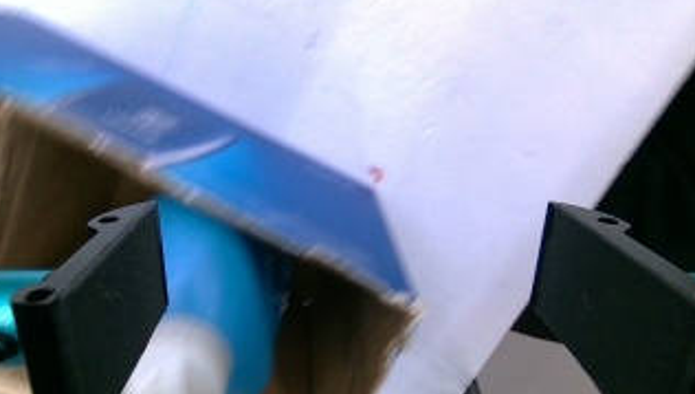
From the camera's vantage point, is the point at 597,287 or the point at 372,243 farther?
the point at 372,243

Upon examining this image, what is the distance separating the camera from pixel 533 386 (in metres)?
1.138

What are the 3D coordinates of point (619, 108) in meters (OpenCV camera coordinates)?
(0.174, -0.056, 0.324)

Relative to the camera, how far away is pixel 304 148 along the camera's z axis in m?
0.313

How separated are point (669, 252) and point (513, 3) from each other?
0.259m

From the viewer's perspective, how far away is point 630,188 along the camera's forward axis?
43.3cm

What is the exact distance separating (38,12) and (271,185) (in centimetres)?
20.4

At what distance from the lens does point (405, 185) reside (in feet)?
1.066

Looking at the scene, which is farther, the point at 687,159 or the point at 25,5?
the point at 687,159

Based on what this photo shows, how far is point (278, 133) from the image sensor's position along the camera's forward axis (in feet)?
1.013

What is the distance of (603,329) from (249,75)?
25.6cm

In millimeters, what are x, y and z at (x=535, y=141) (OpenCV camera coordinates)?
(122, -36, 325)

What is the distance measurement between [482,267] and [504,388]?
924 millimetres

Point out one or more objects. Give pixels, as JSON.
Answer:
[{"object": "bottle", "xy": [218, 285]}, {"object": "box", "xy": [174, 139]}]

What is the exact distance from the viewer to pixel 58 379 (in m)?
0.063

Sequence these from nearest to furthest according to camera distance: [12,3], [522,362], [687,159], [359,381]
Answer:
[359,381], [12,3], [687,159], [522,362]

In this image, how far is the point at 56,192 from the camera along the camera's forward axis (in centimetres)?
20.0

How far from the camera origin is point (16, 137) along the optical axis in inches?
5.81
